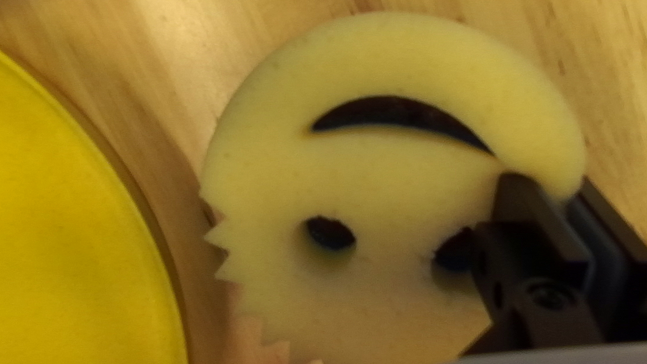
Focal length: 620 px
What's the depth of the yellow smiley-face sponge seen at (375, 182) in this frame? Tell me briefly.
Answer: The distance between the lens and the yellow smiley-face sponge seen at (375, 182) is 0.15 m.
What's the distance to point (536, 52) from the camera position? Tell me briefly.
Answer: Relative to the camera, point (536, 52) sits at a depth of 0.18 m.
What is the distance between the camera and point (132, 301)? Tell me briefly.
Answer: Point (132, 301) appears at a camera distance of 0.23 m.
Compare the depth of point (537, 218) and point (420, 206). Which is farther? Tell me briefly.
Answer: Looking at point (537, 218) and point (420, 206), the one further back is point (420, 206).
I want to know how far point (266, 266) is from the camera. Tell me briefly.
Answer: The depth of point (266, 266) is 0.16 m.
